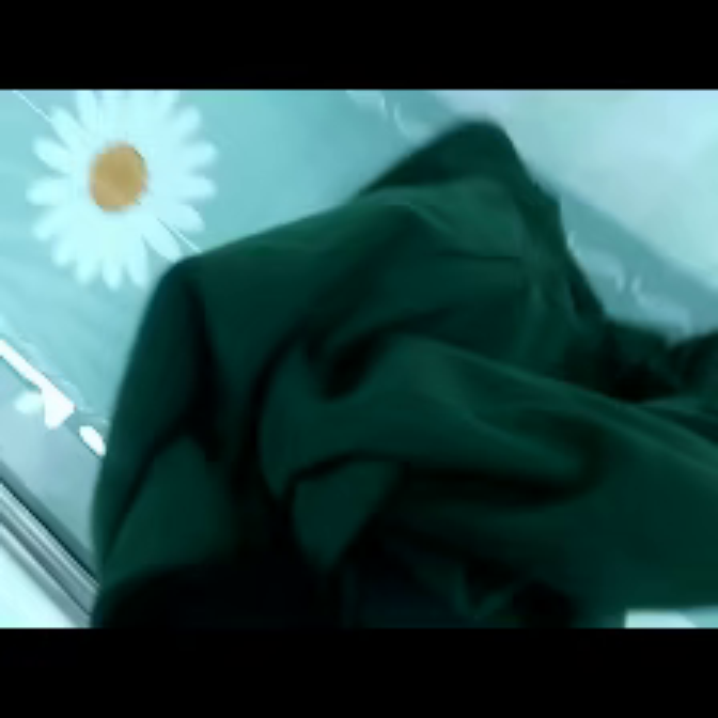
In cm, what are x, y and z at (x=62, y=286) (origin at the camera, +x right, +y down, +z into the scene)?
(-15.0, -6.7, 44.2)

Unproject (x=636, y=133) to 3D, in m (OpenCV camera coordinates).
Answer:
(0.142, -0.116, 0.322)

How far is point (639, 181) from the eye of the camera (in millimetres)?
323

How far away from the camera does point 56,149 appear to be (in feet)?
1.418

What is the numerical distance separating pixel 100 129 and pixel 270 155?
0.359 ft

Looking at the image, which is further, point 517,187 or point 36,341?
point 36,341

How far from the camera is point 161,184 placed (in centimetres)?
40.8

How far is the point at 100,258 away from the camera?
0.430 meters

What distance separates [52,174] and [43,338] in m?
0.097

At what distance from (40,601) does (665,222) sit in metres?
0.415

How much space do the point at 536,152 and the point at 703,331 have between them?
108 mm

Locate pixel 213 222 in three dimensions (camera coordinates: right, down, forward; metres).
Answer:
(-0.053, -0.095, 0.397)

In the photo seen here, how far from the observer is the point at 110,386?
1.425ft

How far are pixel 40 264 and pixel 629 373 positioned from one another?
33.7cm

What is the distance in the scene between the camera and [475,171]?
33.6 centimetres

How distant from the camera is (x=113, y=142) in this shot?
1.366ft

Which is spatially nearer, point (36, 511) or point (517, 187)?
point (517, 187)

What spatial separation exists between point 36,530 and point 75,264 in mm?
168

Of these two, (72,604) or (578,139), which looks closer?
(578,139)

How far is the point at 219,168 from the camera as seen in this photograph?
0.393 meters

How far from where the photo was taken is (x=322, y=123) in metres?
0.368
